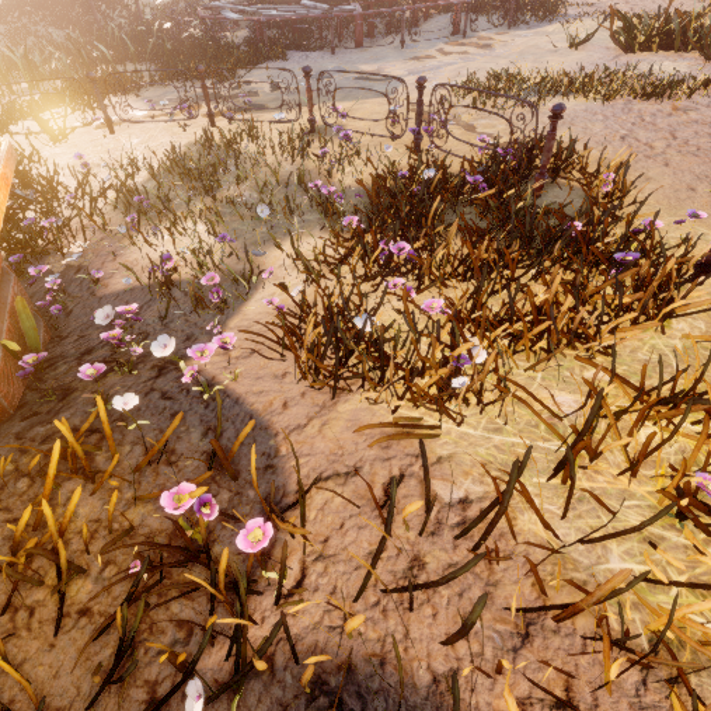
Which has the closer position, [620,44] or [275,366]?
[275,366]

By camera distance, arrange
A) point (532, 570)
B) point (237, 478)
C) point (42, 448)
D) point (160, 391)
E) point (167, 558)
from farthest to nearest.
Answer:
point (160, 391) → point (42, 448) → point (237, 478) → point (167, 558) → point (532, 570)

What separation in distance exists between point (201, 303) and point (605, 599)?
12.6ft

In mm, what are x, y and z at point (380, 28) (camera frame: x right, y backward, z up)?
(880, -15588, 11744)

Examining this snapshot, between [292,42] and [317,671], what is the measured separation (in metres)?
16.6

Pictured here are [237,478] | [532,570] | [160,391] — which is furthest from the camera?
[160,391]

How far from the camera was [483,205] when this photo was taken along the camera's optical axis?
15.2 feet

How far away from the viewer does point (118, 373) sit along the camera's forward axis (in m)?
3.33

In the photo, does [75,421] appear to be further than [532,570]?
Yes

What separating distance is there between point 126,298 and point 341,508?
12.6 ft

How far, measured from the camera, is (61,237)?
581 centimetres

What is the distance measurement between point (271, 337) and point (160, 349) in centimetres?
91

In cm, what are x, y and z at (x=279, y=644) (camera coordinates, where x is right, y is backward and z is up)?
(-29, -174, -109)

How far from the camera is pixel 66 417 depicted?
281 centimetres

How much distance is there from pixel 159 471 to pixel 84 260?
13.2ft

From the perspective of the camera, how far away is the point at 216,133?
24.7ft

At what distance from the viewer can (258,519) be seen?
1.83 metres

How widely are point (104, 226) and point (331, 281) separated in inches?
139

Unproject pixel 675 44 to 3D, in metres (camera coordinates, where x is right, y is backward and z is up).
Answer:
(6.69, -9.51, 6.56)

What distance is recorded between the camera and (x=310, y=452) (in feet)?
8.36

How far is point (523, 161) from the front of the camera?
5107 millimetres

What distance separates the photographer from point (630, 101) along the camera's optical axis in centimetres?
751

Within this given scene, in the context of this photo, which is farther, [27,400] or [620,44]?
[620,44]
